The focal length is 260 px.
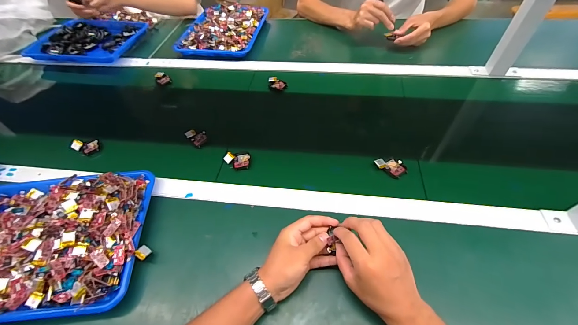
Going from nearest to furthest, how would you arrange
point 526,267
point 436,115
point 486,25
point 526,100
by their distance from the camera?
1. point 526,267
2. point 526,100
3. point 486,25
4. point 436,115

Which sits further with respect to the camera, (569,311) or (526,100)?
(526,100)

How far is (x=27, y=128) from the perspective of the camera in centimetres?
126.7

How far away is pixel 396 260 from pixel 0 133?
1.658 meters

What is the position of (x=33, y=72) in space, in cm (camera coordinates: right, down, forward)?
(-90.6, -32.1, 94.0)

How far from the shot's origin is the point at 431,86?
814 millimetres

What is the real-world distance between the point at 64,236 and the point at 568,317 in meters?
0.742

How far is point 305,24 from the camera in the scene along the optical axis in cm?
91.7

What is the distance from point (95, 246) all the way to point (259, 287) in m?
0.284

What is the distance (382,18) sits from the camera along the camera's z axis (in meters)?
0.743

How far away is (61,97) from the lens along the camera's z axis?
1.408 meters

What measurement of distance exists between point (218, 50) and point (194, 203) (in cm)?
51.2

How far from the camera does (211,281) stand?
1.378 feet

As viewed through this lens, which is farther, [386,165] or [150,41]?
[150,41]

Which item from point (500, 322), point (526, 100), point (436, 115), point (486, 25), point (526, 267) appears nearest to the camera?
point (500, 322)

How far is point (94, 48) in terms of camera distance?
32.38 inches

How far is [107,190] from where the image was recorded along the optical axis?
1.598 feet

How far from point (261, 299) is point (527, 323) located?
363 millimetres

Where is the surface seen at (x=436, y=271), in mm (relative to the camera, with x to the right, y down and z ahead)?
(224, 166, 403)

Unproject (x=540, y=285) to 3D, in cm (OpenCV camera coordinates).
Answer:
(36.9, 18.0, 38.9)

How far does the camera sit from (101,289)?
0.406 m

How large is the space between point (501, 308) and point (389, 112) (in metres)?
0.791
